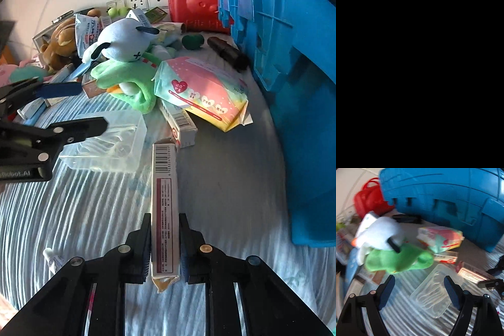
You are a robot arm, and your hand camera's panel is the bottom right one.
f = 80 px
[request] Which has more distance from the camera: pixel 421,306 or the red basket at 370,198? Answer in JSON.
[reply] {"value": "red basket at 370,198"}
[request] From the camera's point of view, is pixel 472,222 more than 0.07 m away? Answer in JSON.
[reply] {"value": true}
